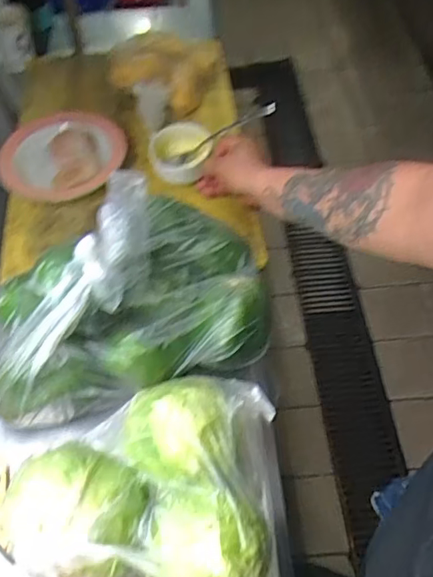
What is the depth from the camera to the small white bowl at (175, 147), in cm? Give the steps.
Edge pixels: (147, 148), (213, 148)
True span across the line of sight ≈ 10.9 cm
Apparent span = 213 − 147 = 66 px
Focal length ≈ 530 px
Depth = focal length × true span ÷ apparent span = 530 × 10.9 ÷ 66 = 87.5 cm
